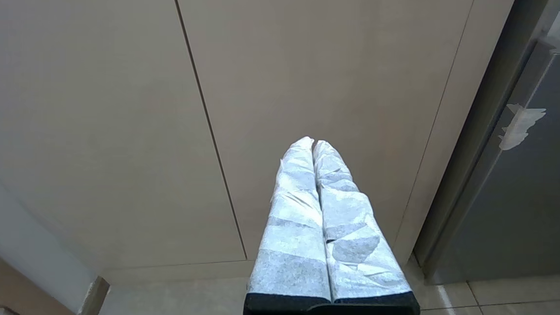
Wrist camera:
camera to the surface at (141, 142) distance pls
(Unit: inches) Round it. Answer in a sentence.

In this image, the depth of the surface at (141, 142) is roughly 26 in.

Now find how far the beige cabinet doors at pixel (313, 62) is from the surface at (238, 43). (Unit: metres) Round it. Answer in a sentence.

The 3D distance between the surface at (238, 43) and the beige cabinet doors at pixel (313, 62) comes to 0.13 m.

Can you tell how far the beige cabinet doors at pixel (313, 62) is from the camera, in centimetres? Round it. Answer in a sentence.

From the viewpoint of this photo, the beige cabinet doors at pixel (313, 62) is 56 cm away.

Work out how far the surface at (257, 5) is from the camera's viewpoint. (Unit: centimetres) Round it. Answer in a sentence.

The z-distance from the camera to the surface at (257, 5) is 49 cm.

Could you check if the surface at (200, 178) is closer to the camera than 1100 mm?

Yes.

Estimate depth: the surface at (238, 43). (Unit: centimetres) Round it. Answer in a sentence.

In camera coordinates, the surface at (238, 43) has a depth of 53 cm.

